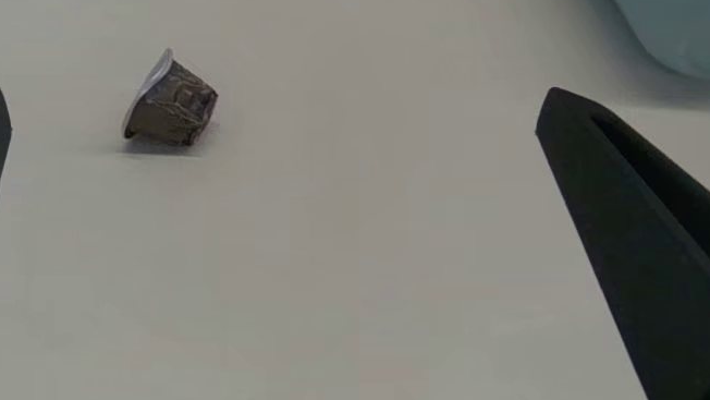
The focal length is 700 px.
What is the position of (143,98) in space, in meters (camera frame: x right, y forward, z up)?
(-0.074, 0.236, 0.035)

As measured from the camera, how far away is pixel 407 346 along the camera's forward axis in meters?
0.226

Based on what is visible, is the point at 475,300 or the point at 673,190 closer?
the point at 673,190

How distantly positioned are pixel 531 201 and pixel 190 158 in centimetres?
12.5

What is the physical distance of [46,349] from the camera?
202 millimetres

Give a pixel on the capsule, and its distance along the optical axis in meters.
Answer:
[170, 102], 0.242 meters

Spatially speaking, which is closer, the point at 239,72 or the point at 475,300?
the point at 475,300

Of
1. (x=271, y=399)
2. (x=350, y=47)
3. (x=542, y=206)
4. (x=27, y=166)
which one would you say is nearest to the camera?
(x=271, y=399)

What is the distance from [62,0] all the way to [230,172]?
0.406ft

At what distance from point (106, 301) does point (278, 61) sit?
0.127m

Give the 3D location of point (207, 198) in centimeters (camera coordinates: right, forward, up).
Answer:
(-5.2, 24.4, 0.0)

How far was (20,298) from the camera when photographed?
0.209 m

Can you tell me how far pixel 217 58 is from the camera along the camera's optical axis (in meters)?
0.287

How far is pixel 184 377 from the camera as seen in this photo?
0.205m

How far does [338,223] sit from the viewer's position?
9.76 inches

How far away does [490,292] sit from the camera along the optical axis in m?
0.243

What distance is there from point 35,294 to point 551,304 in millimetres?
166

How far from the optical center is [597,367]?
234 mm
